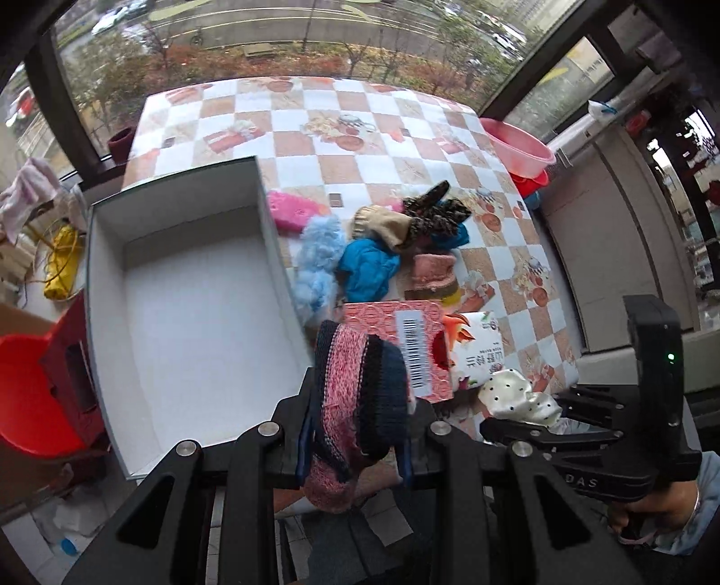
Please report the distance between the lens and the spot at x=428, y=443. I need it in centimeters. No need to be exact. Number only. 7
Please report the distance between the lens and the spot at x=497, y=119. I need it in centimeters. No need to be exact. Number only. 97
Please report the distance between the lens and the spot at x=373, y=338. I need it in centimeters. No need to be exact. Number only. 9
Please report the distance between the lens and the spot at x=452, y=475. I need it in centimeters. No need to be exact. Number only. 6
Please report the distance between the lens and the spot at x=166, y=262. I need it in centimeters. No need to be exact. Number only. 29
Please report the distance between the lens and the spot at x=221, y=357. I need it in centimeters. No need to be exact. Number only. 29
